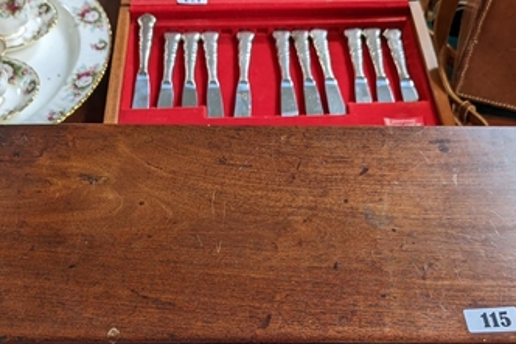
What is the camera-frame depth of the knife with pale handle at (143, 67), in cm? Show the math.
Edges: (147, 13), (140, 109)
Actual span across the line of sight ≈ 16.3 cm
Apparent span = sqrt((147 - 140)^2 + (109 - 13)^2) = 96 px
Focal length ≈ 720 px
Distance = focal length * actual span / apparent span = 720 * 16.3 / 96 = 122.2 cm
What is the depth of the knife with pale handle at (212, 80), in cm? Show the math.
Edges: (209, 31), (215, 117)
Actual span across the line of sight ≈ 14.7 cm
Apparent span = sqrt((215 - 209)^2 + (117 - 31)^2) = 86 px
Distance = focal length * actual span / apparent span = 720 * 14.7 / 86 = 123.1 cm
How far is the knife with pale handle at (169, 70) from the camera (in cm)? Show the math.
Edges: (173, 32), (165, 107)
Actual span across the line of sight ≈ 12.9 cm
Apparent span = sqrt((173 - 165)^2 + (107 - 32)^2) = 75 px
Distance = focal length * actual span / apparent span = 720 * 12.9 / 75 = 123.8 cm
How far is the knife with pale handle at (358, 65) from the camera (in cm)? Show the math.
Edges: (352, 28), (363, 103)
Actual span across the line of sight ≈ 13.1 cm
Apparent span = sqrt((363 - 352)^2 + (103 - 28)^2) = 76 px
Distance = focal length * actual span / apparent span = 720 * 13.1 / 76 = 124.1 cm
